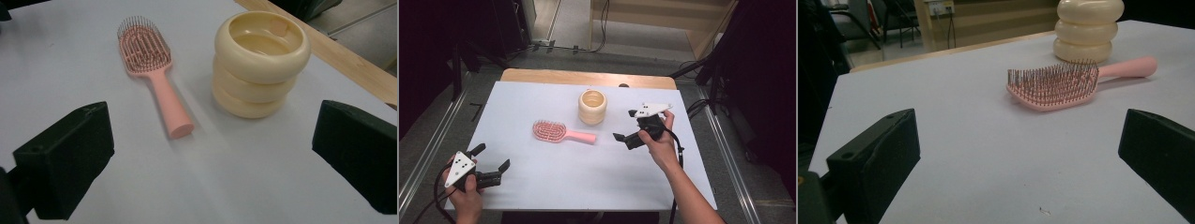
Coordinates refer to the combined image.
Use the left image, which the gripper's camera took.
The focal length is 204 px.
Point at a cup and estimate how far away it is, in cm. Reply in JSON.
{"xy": [260, 63], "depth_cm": 19.5}
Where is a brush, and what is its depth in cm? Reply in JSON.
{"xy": [152, 70], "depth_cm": 29.1}
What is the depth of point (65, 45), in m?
0.35
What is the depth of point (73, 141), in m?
0.06
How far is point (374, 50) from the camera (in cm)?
145.9
